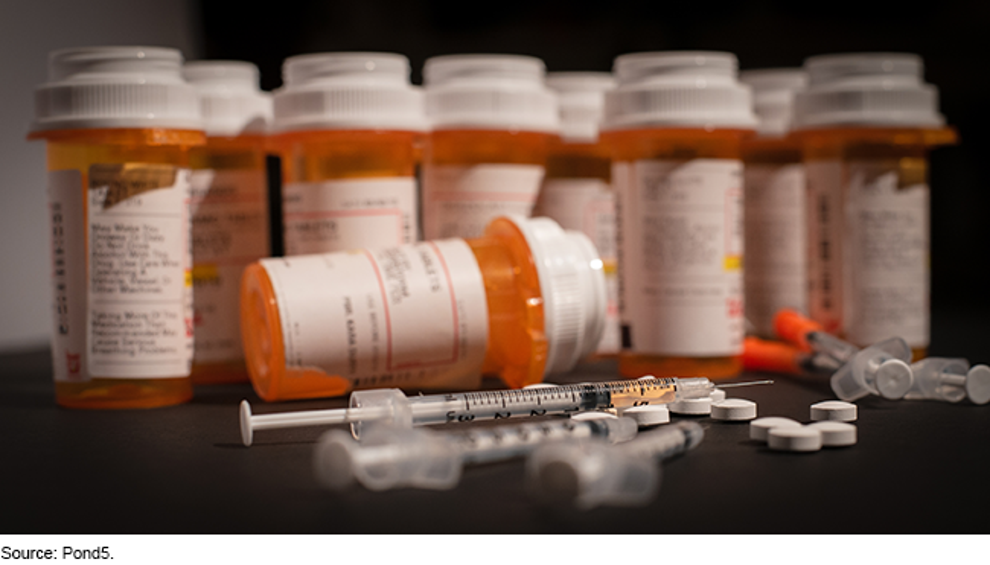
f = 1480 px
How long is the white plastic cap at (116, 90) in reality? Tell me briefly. Estimated 3.7 cm.
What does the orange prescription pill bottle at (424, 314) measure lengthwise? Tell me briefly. Around 8.7 cm long.
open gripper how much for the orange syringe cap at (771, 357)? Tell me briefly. I'd put it at 0.8 cm.
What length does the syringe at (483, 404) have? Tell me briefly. It's about 11.4 cm long.
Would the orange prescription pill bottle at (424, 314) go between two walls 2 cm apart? No.
